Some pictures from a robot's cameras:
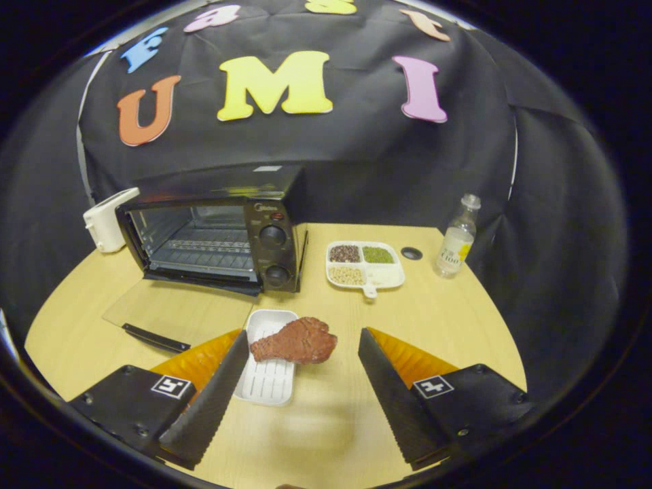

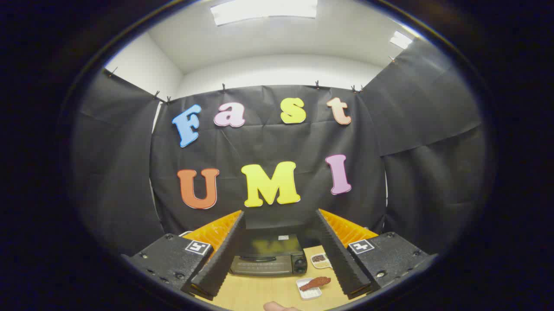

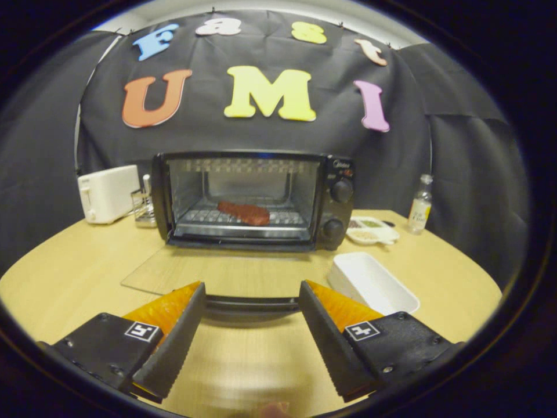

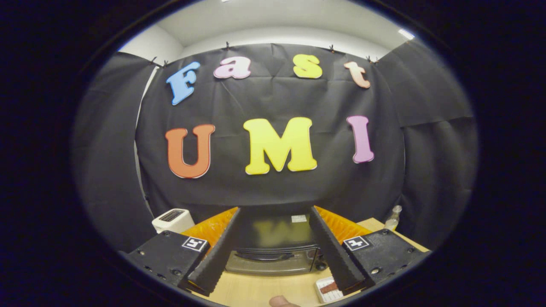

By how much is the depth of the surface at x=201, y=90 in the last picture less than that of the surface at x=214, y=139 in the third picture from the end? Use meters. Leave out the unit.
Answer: 0.250
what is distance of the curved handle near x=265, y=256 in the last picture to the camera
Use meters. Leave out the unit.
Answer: 0.241
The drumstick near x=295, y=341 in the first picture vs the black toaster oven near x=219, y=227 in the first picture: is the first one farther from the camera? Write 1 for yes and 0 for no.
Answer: 0
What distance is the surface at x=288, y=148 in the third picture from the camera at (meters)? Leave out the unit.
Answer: 0.653
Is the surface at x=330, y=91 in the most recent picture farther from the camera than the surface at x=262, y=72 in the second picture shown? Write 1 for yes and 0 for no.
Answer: 0
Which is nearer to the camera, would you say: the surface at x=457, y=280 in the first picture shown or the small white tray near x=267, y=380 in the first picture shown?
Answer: small white tray near x=267, y=380 in the first picture shown
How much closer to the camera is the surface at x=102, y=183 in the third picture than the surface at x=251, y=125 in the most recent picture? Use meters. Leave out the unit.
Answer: 0.322
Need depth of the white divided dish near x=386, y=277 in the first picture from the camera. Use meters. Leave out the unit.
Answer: 0.407
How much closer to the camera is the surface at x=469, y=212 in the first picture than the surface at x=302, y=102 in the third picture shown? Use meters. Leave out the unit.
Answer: 0.259
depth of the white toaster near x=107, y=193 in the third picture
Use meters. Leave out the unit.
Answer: 0.336
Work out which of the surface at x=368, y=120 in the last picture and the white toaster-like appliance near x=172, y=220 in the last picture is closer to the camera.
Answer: white toaster-like appliance near x=172, y=220 in the last picture
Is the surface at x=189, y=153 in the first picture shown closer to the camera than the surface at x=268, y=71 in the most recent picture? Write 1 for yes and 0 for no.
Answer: 1
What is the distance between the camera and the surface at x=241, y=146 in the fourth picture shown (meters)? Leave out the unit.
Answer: 0.628
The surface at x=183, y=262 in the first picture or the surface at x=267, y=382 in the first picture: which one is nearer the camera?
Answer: surface at x=267, y=382 in the first picture
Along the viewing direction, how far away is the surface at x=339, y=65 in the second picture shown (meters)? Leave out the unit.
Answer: 1.334
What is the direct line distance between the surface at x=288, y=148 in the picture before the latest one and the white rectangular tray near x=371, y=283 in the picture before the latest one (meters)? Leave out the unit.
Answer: 0.570
